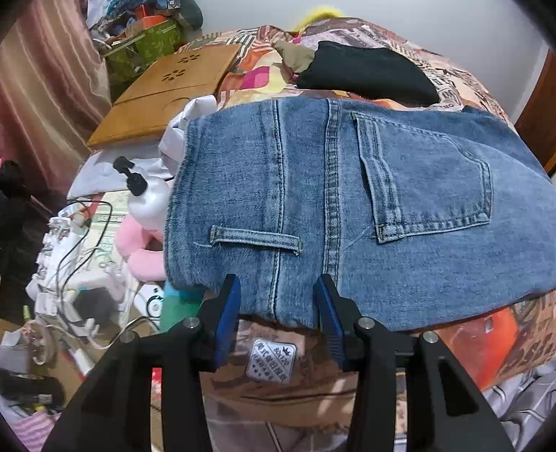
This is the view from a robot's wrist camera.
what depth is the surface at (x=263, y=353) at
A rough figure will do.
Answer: I'd say 5 inches.
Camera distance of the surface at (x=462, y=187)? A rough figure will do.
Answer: Its depth is about 5 inches.
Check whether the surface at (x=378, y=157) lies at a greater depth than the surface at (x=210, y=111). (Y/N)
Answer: N
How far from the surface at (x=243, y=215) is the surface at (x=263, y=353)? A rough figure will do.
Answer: ~3 inches
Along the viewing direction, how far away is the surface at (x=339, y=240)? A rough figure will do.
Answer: 5 inches, roughly.
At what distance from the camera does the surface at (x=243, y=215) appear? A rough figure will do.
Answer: The depth is 5 inches.
